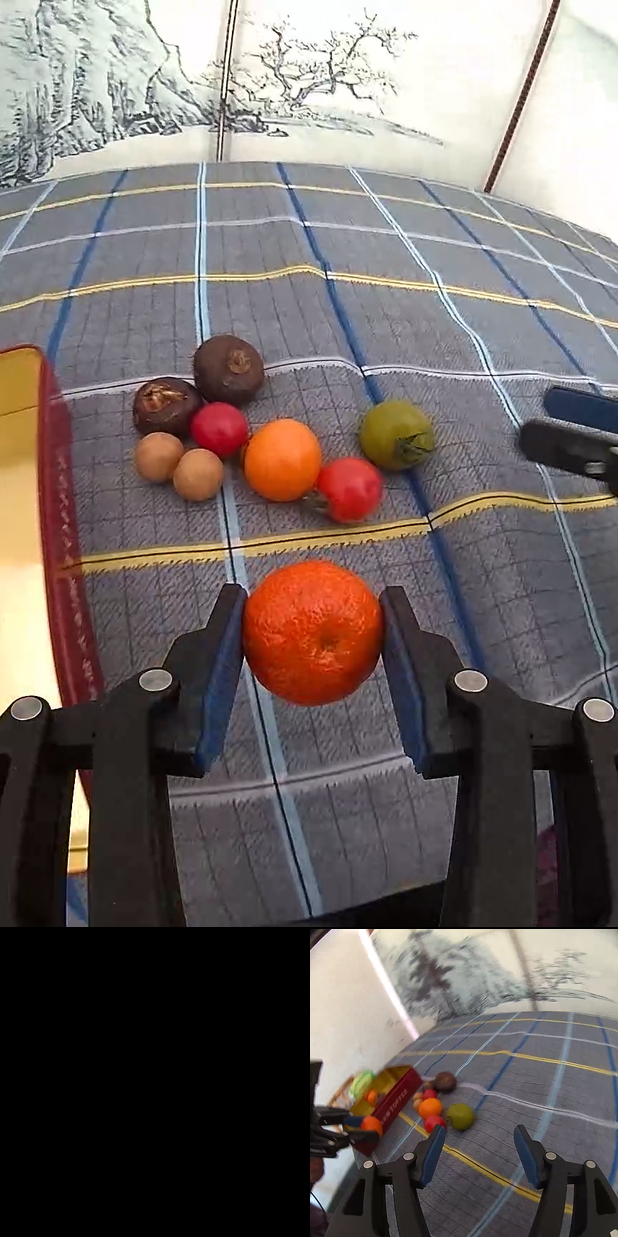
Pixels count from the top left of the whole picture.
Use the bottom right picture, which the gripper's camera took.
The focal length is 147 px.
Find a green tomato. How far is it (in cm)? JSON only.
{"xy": [460, 1116], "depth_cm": 18.4}
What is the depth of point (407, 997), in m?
0.844
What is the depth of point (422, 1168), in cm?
6.7
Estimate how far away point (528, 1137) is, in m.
0.094
